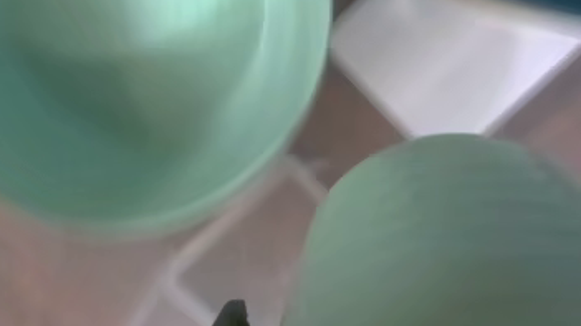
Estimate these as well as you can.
Question: Any idea how far the spot at pixel x=229, y=321 is from the spot at pixel x=25, y=263 in m? Format: JSON
Answer: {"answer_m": 0.175}

Question: Depth estimate for the spot at pixel x=229, y=321, please. Answer in m. Format: JSON
Answer: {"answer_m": 0.084}

Question: Is the camera more than 0.1 m away from the spot at pixel x=224, y=225? Format: JSON
Answer: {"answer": true}

Question: Is the spot at pixel x=17, y=257 nearer the camera than the spot at pixel x=126, y=156, or is it the reverse? Format: JSON
Answer: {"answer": "spot at pixel x=126, y=156"}

Question: Let me check the distance from the spot at pixel x=17, y=257 to the spot at pixel x=126, y=156. Answer in m. Format: JSON
Answer: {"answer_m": 0.089}

Question: How far away does the spot at pixel x=465, y=68 sit from the point where this was shot in m? Format: JSON
Answer: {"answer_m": 0.207}

